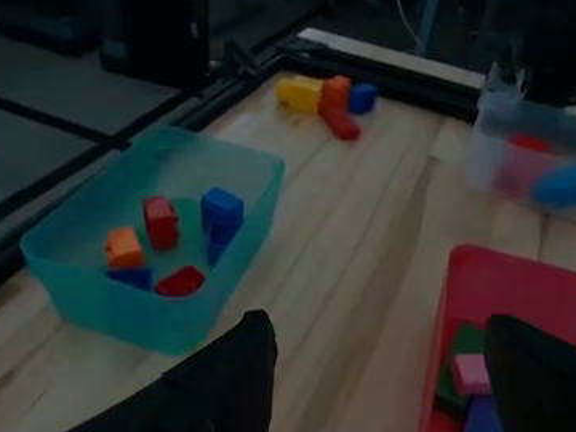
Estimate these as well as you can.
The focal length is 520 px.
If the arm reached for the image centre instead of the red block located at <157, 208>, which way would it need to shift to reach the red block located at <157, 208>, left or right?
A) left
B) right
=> A
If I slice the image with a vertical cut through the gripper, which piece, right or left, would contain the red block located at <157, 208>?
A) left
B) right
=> A
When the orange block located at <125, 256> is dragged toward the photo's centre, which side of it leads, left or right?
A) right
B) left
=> A
